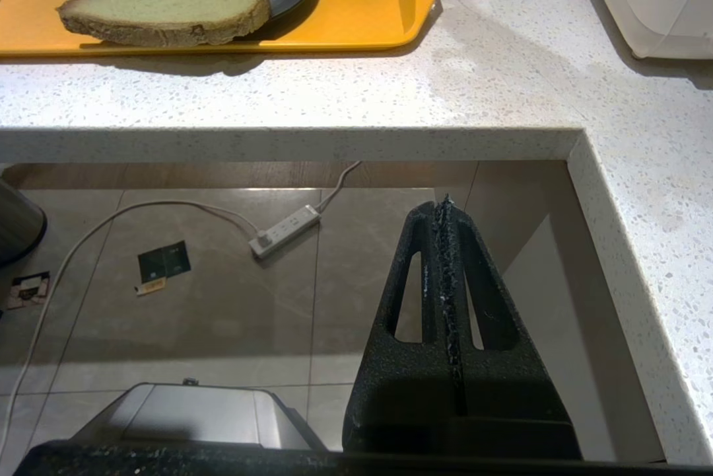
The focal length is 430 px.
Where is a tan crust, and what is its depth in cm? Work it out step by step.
Position in the image: (135, 34)
Edges: (63, 23), (263, 23)
Apparent size = 263 - 63 = 200 px
Actual size ≈ 14.7 cm
Depth = focal length * actual size / apparent size = 430 * 14.7 / 200 = 31.6 cm
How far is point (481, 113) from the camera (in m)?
0.31
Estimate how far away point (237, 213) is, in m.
1.27
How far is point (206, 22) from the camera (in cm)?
31.6
